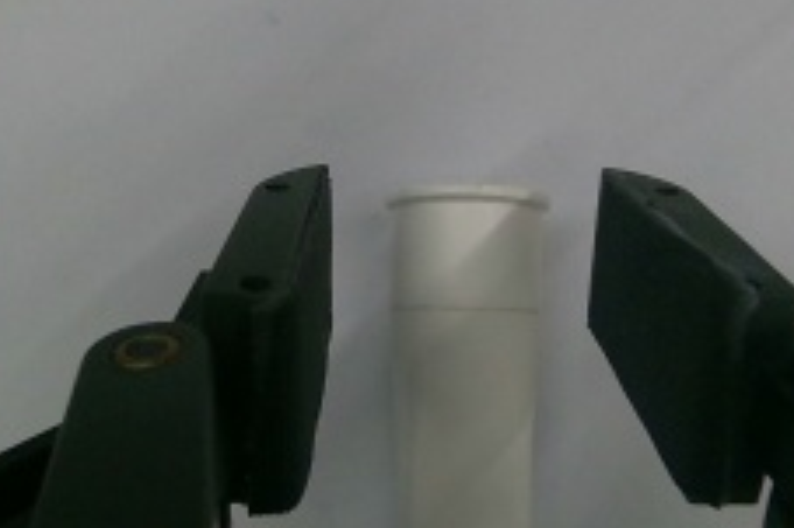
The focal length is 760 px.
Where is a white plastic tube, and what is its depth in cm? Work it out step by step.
Pixel: (466, 274)
Opposite edges: (397, 414), (533, 414)
Size in pixels = 533 - 397 = 136 px
Actual size ≈ 2.0 cm
Distance = focal length × actual size / size in pixels = 760 × 2.0 / 136 = 11.2 cm
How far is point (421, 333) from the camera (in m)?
0.11
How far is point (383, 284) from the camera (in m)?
0.14
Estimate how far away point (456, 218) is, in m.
0.11
